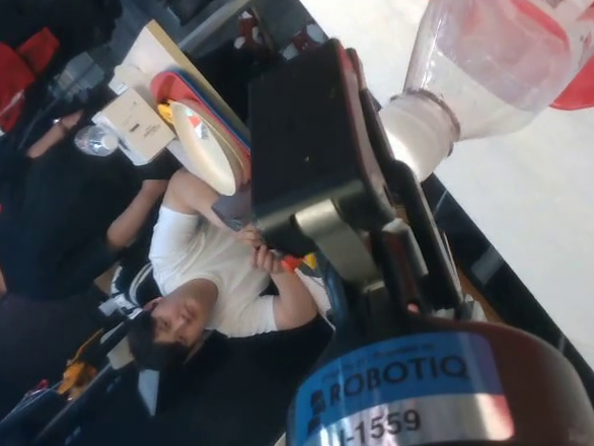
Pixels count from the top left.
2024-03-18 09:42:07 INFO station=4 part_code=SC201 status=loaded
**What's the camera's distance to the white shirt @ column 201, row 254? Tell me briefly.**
Roughly 6.4 ft from the viewpoint.

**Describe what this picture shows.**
A tilted view past a black robot gripper shows a clear plastic bottle by a white surface, with a person in a white shirt and a cluttered area behind.

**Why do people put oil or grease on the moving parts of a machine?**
It reduces friction and wear between the parts.

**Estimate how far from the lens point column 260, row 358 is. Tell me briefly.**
It's about 10.4 ft away.

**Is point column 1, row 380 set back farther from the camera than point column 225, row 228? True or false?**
true

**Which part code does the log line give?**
The part code is SC201.

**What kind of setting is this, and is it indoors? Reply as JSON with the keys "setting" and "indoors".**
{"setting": "a cluttered workspace with people and a robot gripper", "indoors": true}

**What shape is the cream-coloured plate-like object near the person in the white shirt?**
It looks round, appearing as an oval from this angle.

